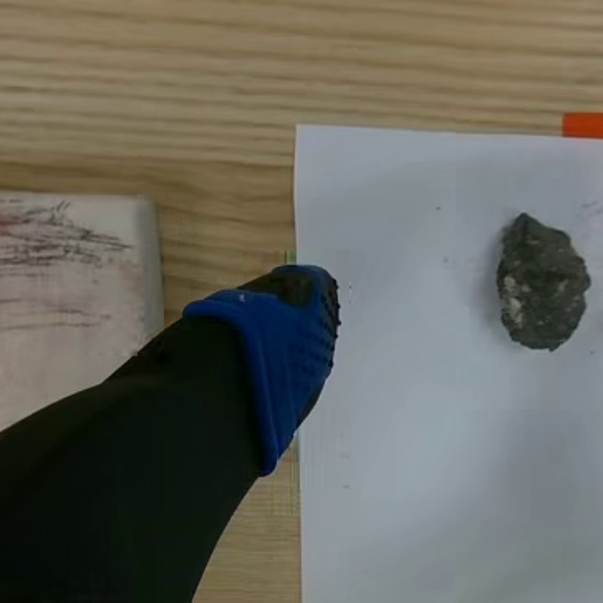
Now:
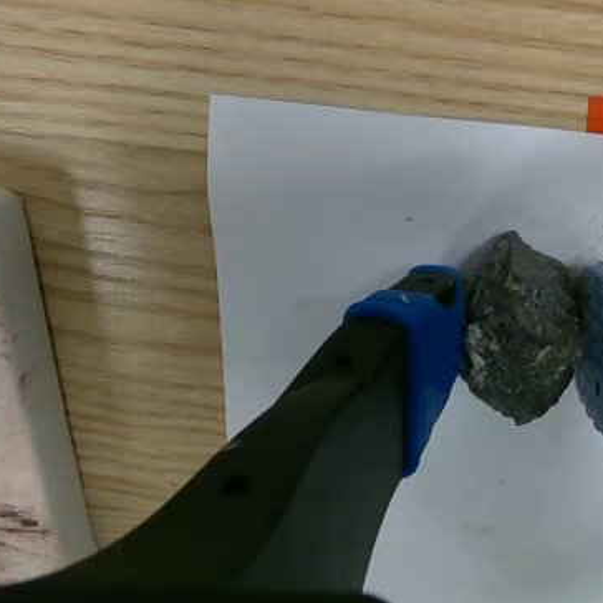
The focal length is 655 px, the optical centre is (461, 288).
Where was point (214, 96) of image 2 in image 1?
[299, 126]
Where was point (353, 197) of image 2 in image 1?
[397, 194]
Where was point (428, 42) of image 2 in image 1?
[447, 81]
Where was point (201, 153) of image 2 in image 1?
[288, 167]
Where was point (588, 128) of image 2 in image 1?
[564, 134]
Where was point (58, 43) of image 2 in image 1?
[190, 94]
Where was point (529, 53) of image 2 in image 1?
[517, 85]
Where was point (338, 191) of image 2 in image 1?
[386, 190]
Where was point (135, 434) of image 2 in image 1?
hidden
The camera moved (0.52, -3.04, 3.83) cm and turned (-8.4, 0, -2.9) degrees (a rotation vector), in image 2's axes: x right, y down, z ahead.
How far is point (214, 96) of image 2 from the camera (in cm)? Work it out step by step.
Match in image 1: (299, 126)
Lens distortion: small
Without the rotation = (299, 126) rotated by (8.4, 0, 2.9) degrees = (302, 11)
Shift in x = 302 - 214 = 88 px
Pixels from centre = 302 - 461 = -159 px
Depth = (focal length * move right - pixels from centre * move ahead) / shift = (655 * 0.52 - (-159) * 3.83) / 88 = (340.6 - (-608.97)) / 88 = 949.57 / 88 = 10.8 cm
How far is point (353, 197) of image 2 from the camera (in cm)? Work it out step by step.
Match in image 1: (397, 194)
Lens distortion: small
Without the rotation = (397, 194) rotated by (8.4, 0, 2.9) degrees = (402, 90)
Shift in y = 90 - 197 = -107 px
Pixels from centre = 90 - 288 = -198 px
Depth = (focal length * move down - pixels from centre * move ahead) / shift = (655 * (-3.04) - (-198) * 3.83) / (-107) = (-1991.2 - (-758.34)) / (-107) = -1232.86 / (-107) = 11.5 cm
